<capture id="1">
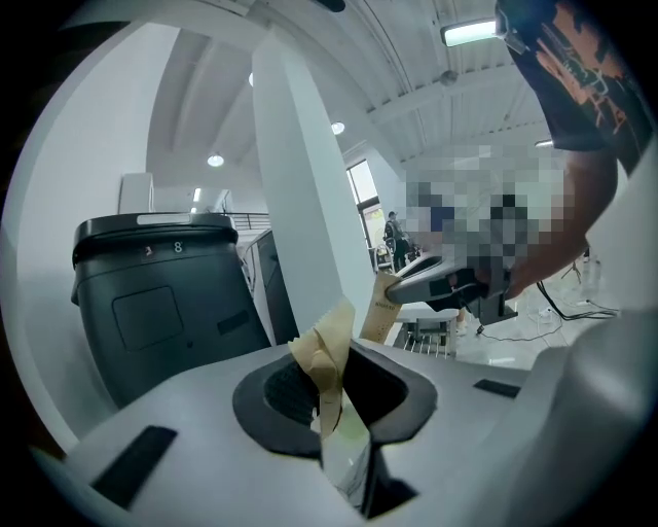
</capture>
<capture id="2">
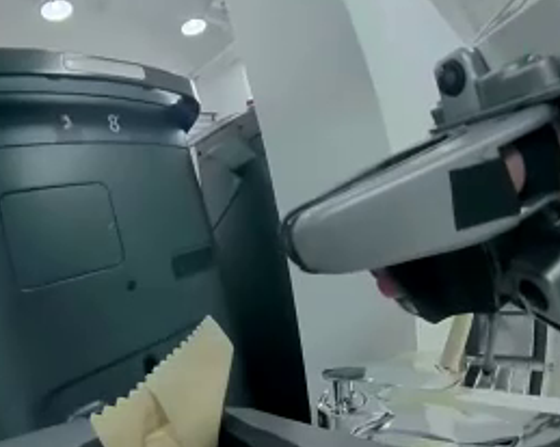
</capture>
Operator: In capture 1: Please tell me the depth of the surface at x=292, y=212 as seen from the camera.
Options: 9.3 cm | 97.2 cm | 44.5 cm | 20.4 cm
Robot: 44.5 cm
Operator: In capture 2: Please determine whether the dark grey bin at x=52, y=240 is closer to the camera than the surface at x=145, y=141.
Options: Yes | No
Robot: Yes
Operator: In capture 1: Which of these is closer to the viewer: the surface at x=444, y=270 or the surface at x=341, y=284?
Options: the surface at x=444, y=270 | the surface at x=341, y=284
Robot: the surface at x=444, y=270
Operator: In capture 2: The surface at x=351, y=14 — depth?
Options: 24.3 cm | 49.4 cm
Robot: 49.4 cm
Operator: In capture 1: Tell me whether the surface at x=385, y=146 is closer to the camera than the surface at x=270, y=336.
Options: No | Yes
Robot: No
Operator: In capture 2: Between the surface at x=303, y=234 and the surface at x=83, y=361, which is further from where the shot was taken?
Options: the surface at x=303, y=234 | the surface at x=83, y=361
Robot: the surface at x=83, y=361
